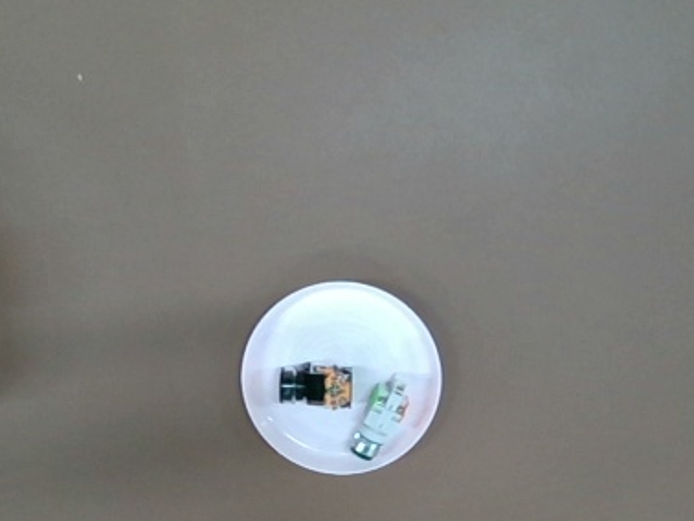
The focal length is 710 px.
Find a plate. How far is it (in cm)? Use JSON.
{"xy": [355, 327], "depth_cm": 65.8}
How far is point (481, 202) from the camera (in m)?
0.636
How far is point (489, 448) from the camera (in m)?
0.684
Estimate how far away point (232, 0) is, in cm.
60.7
